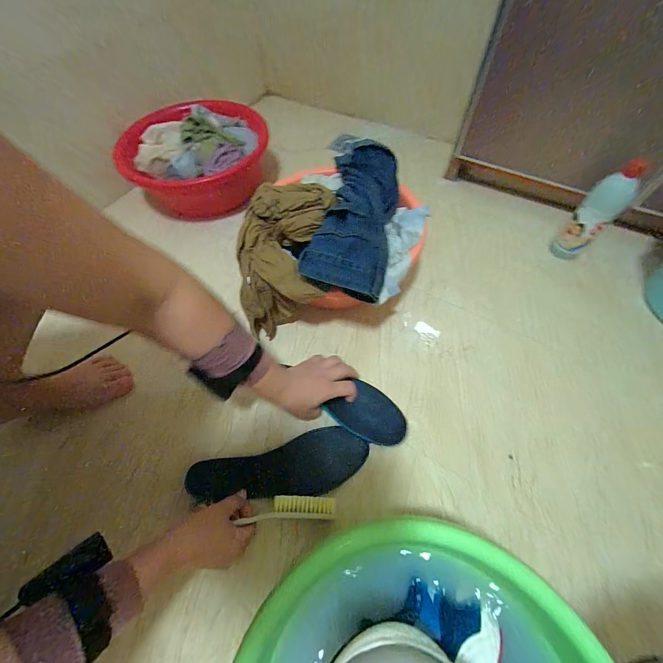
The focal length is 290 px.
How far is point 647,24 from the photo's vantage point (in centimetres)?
50.3

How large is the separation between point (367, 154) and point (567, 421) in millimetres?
591

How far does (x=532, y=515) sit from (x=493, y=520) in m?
0.059

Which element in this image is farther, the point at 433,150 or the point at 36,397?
the point at 433,150

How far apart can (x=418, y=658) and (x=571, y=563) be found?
0.301 meters

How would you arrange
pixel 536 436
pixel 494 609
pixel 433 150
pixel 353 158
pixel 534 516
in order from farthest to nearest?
pixel 433 150, pixel 353 158, pixel 536 436, pixel 534 516, pixel 494 609

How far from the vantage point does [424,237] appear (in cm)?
52.5

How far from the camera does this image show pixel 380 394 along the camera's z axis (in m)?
0.507

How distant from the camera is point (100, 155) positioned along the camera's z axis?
0.634 m

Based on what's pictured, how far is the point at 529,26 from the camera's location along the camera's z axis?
20.48 inches

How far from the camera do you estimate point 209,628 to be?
1.252 ft

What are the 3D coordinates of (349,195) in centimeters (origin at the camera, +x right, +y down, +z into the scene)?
(3.0, -22.4, 48.0)

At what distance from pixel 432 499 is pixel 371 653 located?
237 mm

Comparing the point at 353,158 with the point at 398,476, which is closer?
the point at 398,476

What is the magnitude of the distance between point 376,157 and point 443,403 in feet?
1.550

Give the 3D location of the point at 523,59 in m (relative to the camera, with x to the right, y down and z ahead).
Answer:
(0.370, -0.526, 0.561)

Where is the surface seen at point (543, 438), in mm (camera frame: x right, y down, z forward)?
(344, 173, 472)

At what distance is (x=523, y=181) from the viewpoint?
72.1 cm

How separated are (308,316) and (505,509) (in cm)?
45.4

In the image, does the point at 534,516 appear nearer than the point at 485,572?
No

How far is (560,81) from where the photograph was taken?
0.584 m

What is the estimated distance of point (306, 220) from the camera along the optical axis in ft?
1.578

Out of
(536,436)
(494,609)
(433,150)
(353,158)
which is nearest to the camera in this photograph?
(494,609)
